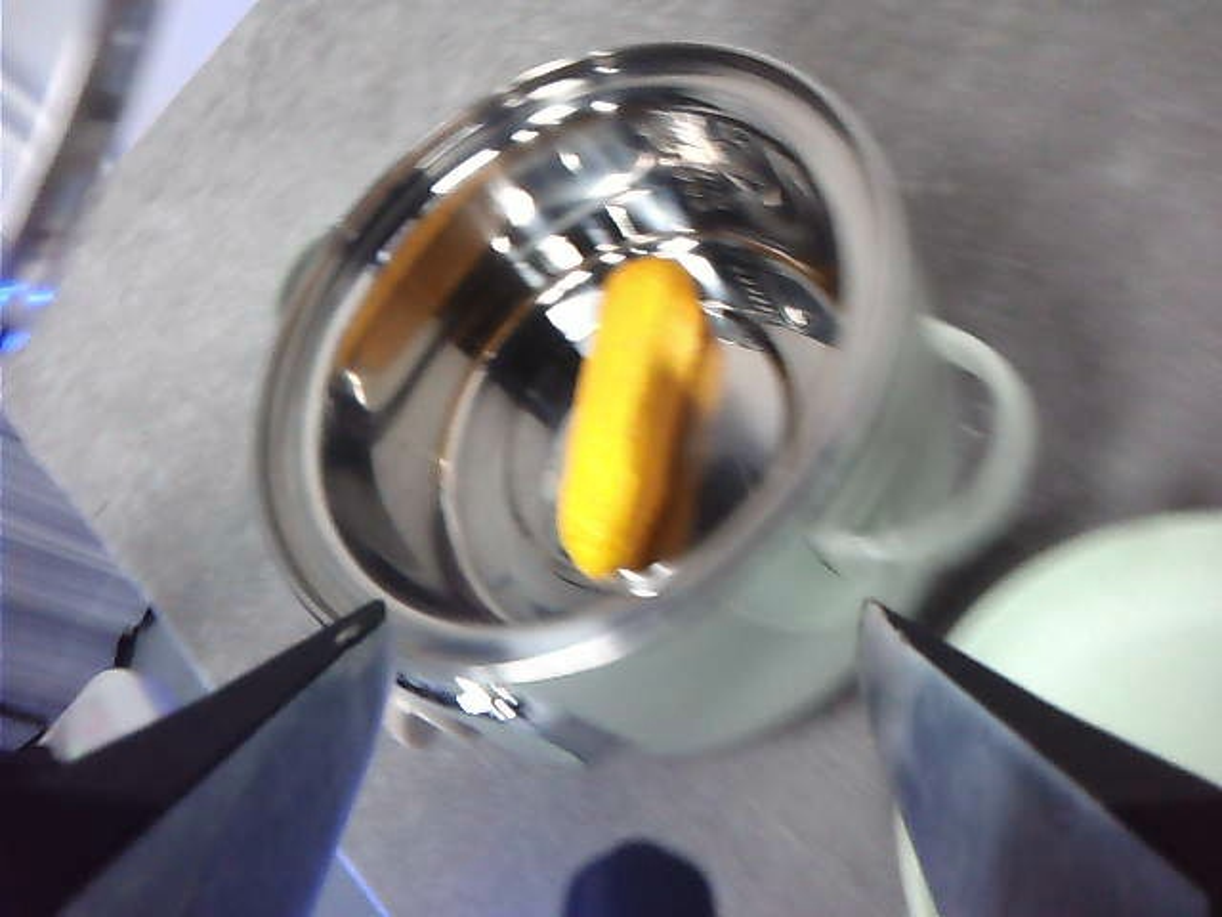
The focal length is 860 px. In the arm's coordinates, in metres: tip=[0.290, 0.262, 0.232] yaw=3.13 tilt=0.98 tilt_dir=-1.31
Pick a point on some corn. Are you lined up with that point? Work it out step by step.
Corn: at (642, 377)
Spot straight below the gripper: (848, 835)
Error right in the image: about -0.043 m
Error up in the image: about 0.148 m
Image right, in the arm's axes = (cos(yaw), sin(yaw)) = (cos(3.13), sin(3.13)) = (-1.000, 0.012)
Image up, in the arm's axes = (-sin(yaw), cos(yaw)) = (-0.012, -1.000)
Move = error right * image right + error up * image up = -0.043 * (-1.000, 0.012) + 0.148 * (-0.012, -1.000) = (0.041, -0.149) m
Goal = tip + move = (0.290, 0.262) + (0.041, -0.149) = (0.331, 0.113) m
Distance to move = sqrt(0.041^2 + (-0.149)^2) = 0.155 m
Lined up (within 0.02 m)? 0.155 >= 0.02, so no
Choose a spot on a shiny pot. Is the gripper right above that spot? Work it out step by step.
Shiny pot: at (443, 310)
Spot straight below the gripper: (848, 835)
Error right in the image: about -0.134 m
Error up in the image: about 0.203 m
Image right, in the arm's axes = (cos(yaw), sin(yaw)) = (cos(3.13), sin(3.13)) = (-1.000, 0.012)
Image up, in the arm's axes = (-sin(yaw), cos(yaw)) = (-0.012, -1.000)
Move = error right * image right + error up * image up = -0.134 * (-1.000, 0.012) + 0.203 * (-0.012, -1.000) = (0.132, -0.205) m
Goal = tip + move = (0.290, 0.262) + (0.132, -0.205) = (0.422, 0.057) m
Distance to move = sqrt(0.132^2 + (-0.205)^2) = 0.244 m
Lined up (within 0.02 m)? 0.244 >= 0.02, so no
